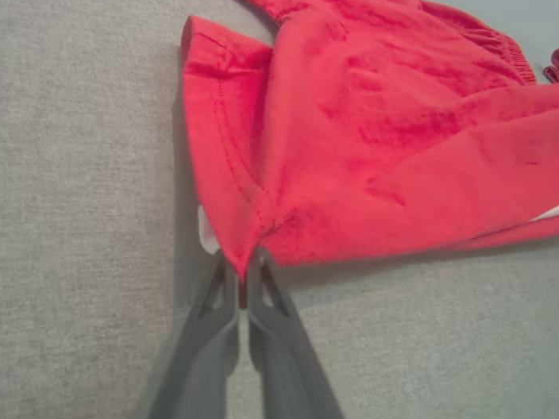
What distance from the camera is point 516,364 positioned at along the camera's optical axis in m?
0.21

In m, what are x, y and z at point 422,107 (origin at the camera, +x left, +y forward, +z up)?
(-0.072, 0.205, 0.052)

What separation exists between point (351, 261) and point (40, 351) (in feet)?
0.40

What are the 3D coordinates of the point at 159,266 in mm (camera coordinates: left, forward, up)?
(41, 132, -20)

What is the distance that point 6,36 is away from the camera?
14.7cm

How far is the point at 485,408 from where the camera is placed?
0.18 metres

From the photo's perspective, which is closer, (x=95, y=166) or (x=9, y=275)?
(x=9, y=275)

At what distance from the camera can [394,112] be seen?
0.650 ft

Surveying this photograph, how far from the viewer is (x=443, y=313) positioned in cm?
19.1

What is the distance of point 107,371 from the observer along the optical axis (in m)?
0.11

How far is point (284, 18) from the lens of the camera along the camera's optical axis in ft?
0.74

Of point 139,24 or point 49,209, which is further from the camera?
point 139,24

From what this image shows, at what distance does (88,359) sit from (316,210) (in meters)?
0.09

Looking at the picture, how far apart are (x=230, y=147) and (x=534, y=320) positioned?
19.6 centimetres

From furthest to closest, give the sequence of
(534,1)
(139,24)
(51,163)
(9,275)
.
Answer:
(534,1), (139,24), (51,163), (9,275)

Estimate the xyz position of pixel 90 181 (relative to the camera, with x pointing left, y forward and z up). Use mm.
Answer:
(67, 134, 10)

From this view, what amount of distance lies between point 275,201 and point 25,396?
9.3 centimetres

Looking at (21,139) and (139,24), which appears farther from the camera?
(139,24)

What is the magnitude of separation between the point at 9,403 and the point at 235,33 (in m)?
0.16

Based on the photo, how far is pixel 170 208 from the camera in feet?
0.47

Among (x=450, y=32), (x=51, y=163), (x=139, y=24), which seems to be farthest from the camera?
(x=450, y=32)

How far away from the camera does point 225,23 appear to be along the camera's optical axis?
0.22 metres

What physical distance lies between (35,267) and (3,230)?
0.01 metres
